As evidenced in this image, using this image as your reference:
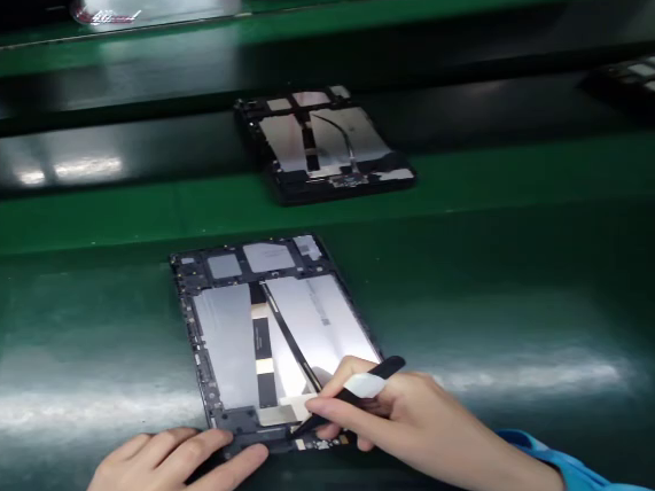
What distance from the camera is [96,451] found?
0.750 ft

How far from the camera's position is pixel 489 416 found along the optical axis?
34.0 centimetres

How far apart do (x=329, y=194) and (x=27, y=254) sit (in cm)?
35.9

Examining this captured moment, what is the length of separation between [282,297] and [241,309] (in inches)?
1.58

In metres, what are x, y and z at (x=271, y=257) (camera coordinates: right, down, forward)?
(-0.053, 0.015, 0.369)

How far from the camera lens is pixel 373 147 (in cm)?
51.8

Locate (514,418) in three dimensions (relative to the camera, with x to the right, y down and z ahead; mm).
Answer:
(138, 181, 341)

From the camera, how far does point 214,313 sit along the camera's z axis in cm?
31.4

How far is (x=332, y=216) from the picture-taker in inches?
17.92

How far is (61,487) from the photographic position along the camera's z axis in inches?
8.08

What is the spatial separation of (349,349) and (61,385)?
0.257 m

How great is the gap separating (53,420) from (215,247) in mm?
261

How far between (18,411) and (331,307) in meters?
0.307

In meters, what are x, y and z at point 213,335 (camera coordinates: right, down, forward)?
(-0.092, 0.102, 0.300)

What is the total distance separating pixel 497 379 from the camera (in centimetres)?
36.7

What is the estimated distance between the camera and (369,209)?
1.569 feet

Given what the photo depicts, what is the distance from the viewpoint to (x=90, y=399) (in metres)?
0.253

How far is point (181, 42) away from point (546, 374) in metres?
0.969
